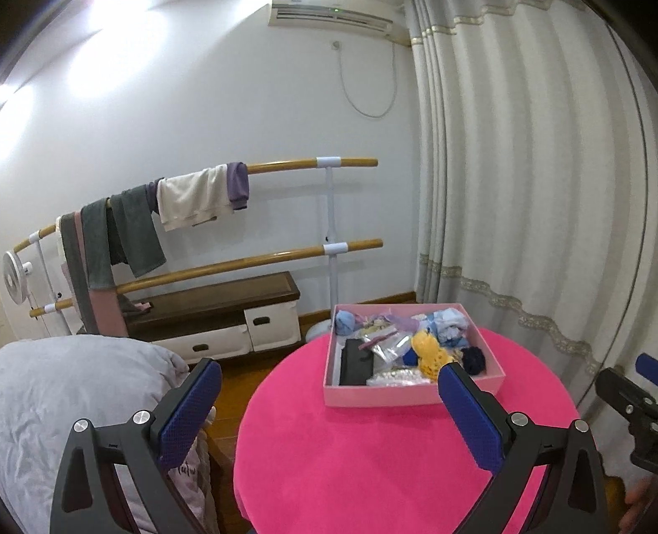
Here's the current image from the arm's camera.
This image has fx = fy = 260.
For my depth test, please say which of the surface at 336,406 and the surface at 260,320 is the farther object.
The surface at 260,320
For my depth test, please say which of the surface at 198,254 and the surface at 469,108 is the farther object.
The surface at 198,254
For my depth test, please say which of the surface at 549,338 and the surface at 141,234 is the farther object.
The surface at 141,234
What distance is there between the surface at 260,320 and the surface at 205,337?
33.6 cm
